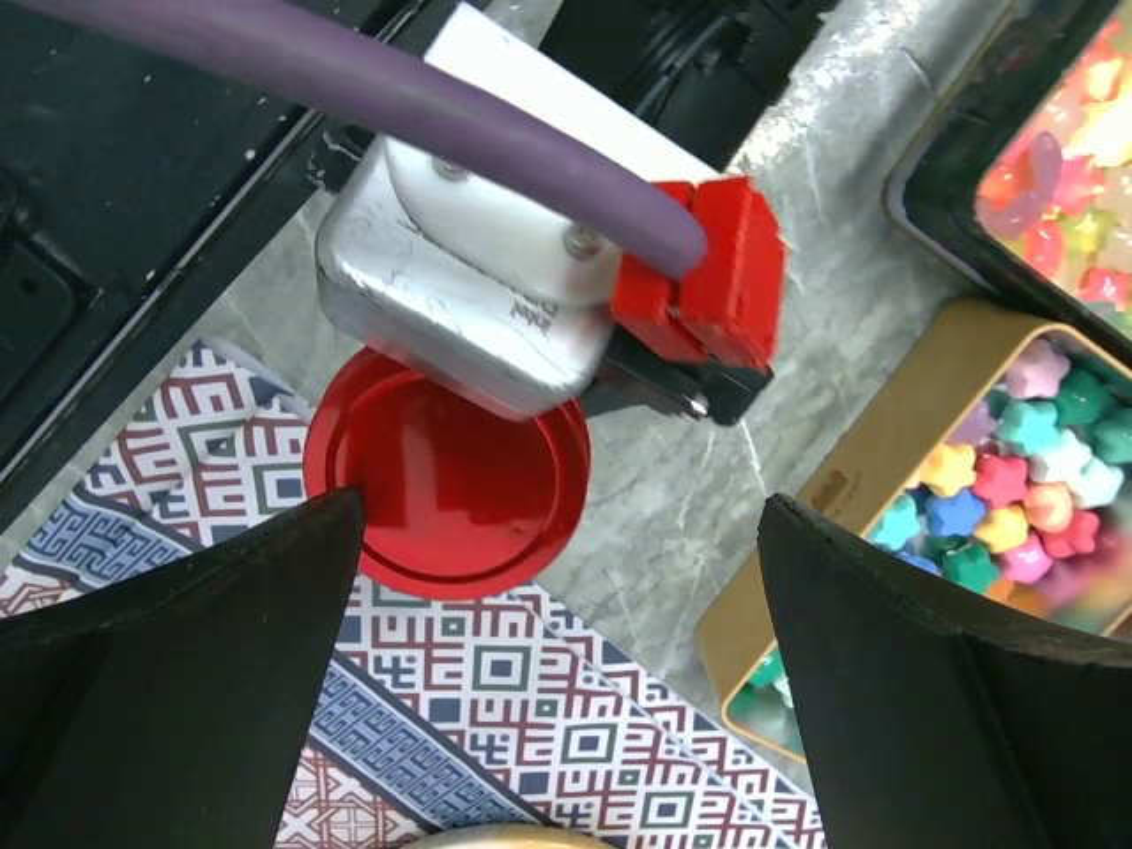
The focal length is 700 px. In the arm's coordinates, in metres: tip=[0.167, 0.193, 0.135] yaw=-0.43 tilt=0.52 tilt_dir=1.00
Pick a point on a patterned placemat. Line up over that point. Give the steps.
Patterned placemat: at (478, 711)
Where the gripper would land: (553, 491)
Gap right in the picture ≈ -0.035 m
Gap up in the picture ≈ -0.171 m
Picture right, in the arm's axes = (cos(yaw), sin(yaw)) = (cos(-0.43), sin(-0.43)) = (0.909, -0.417)
Picture up, in the arm's axes = (-sin(yaw), cos(yaw)) = (0.417, 0.909)
Move = gap right × picture right + gap up × picture up = -0.035 × (0.909, -0.417) + (-0.171) × (0.417, 0.909) = (-0.103, -0.141) m
New position = tip + move = (0.167, 0.193) + (-0.103, -0.141) = (0.064, 0.052) m
Length of the move = √((-0.103)² + (-0.141)²) = 0.175 m
Lined up before the move (within 0.02 m)? 0.175 ≥ 0.02, so no
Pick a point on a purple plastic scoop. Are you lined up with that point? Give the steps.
Purple plastic scoop: at (269, 45)
Where the gripper would land: (553, 491)
Gap right in the picture ≈ -0.022 m
Gap up in the picture ≈ 0.078 m
Picture right, in the arm's axes = (cos(yaw), sin(yaw)) = (cos(-0.43), sin(-0.43)) = (0.909, -0.417)
Picture up, in the arm's axes = (-sin(yaw), cos(yaw)) = (0.417, 0.909)
Move = gap right × picture right + gap up × picture up = -0.022 × (0.909, -0.417) + 0.078 × (0.417, 0.909) = (0.013, 0.080) m
New position = tip + move = (0.167, 0.193) + (0.013, 0.080) = (0.180, 0.273) m
Length of the move = √(0.013² + 0.080²) = 0.081 m
Lined up (within 0.02 m)? 0.081 ≥ 0.02, so no
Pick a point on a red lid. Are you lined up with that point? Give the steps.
Red lid: at (473, 494)
Where the gripper would land: (553, 491)
Gap right in the picture ≈ -0.017 m
Gap up in the picture ≈ 0.000 m
Picture right, in the arm's axes = (cos(yaw), sin(yaw)) = (cos(-0.43), sin(-0.43)) = (0.909, -0.417)
Picture up, in the arm's axes = (-sin(yaw), cos(yaw)) = (0.417, 0.909)
Move = gap right × picture right + gap up × picture up = -0.017 × (0.909, -0.417) + 0.000 × (0.417, 0.909) = (-0.015, 0.007) m
New position = tip + move = (0.167, 0.193) + (-0.015, 0.007) = (0.152, 0.200) m
Length of the move = √((-0.015)² + 0.007²) = 0.017 m
Lined up (within 0.02 m)? 0.017 < 0.02, so yes
